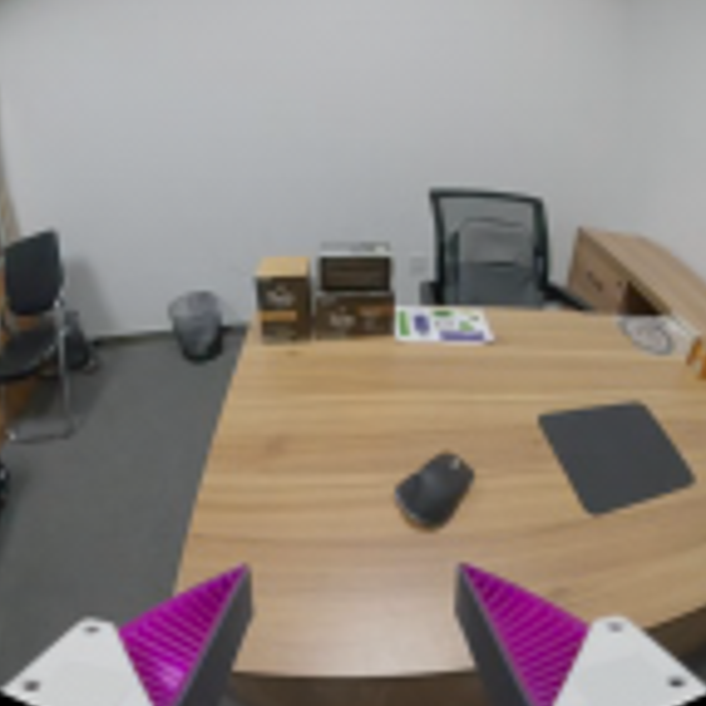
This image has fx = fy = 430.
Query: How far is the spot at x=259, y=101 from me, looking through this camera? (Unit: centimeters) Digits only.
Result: 160.5
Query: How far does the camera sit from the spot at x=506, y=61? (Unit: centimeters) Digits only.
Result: 147.7
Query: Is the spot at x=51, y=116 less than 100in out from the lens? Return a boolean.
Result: True
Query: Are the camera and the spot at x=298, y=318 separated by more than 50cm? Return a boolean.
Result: True
